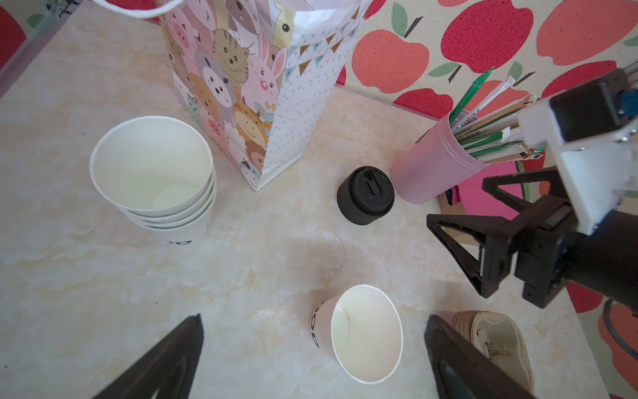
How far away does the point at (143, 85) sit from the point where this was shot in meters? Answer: 0.385 m
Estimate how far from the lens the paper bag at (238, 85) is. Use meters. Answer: 0.240 m
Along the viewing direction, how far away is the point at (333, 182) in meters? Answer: 0.443 m
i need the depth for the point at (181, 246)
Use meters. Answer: 0.314 m
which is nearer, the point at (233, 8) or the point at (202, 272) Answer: The point at (233, 8)
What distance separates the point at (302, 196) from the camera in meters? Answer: 0.408 m
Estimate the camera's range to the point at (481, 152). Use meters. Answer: 0.348 m
